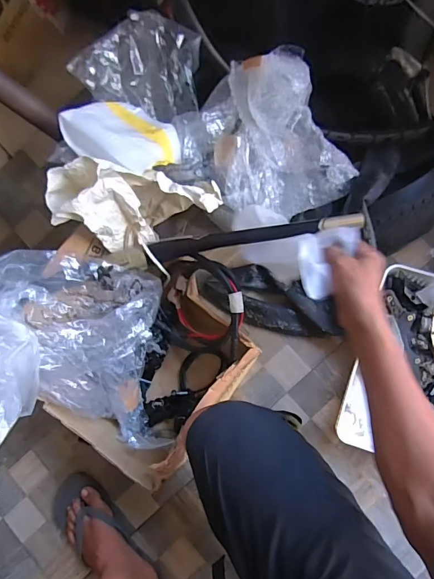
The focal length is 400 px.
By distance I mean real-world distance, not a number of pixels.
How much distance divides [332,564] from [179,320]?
0.48m

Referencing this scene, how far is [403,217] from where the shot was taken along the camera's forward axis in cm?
69.0

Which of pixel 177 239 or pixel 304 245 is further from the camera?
pixel 177 239

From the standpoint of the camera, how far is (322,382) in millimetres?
749

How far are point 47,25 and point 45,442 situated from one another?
2.964 ft

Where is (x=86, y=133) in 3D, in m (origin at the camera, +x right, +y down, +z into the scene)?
(-0.180, -0.209, 0.612)

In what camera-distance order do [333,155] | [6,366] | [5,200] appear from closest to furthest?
[6,366] < [333,155] < [5,200]

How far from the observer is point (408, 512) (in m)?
0.37

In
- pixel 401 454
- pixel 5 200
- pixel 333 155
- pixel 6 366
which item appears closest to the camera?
pixel 401 454

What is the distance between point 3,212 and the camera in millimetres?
968

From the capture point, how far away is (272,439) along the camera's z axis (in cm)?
47.3

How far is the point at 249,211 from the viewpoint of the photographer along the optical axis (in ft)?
2.09

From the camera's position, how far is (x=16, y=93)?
25.31 inches

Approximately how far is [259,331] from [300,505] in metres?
0.40

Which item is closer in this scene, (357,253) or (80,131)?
(357,253)

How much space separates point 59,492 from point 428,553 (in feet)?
2.23

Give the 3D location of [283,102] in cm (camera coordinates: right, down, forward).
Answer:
(10.2, -27.3, 65.5)

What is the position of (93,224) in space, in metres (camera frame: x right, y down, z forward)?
(-0.179, -0.089, 0.620)

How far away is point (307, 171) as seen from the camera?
70.8 cm

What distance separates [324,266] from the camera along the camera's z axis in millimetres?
517

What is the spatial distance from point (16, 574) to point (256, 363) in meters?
0.64

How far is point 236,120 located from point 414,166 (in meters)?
0.31
